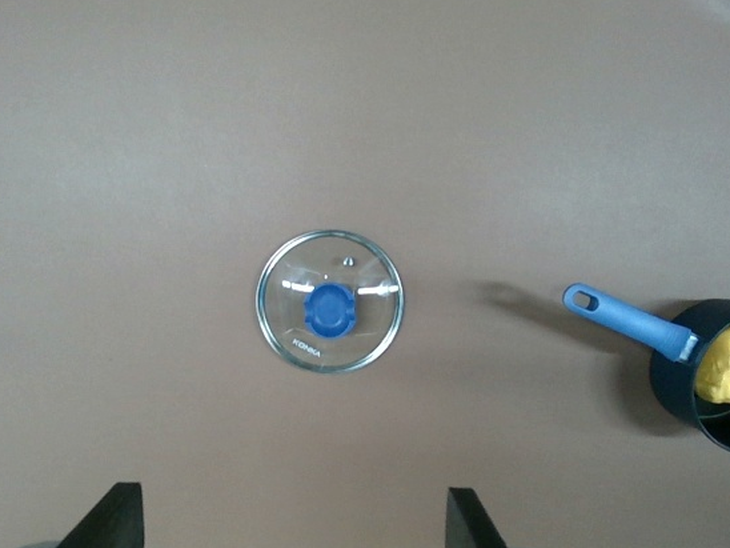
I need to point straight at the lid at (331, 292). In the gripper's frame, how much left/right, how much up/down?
The sideways and vertical offset from the gripper's axis to the lid at (331, 292) is 1.3 cm to the right and 5.9 cm up.
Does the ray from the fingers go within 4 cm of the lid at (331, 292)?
nope
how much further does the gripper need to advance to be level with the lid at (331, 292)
In the pointing direction, the distance still to close between the jaws and the lid at (331, 292) is 40.5 cm.
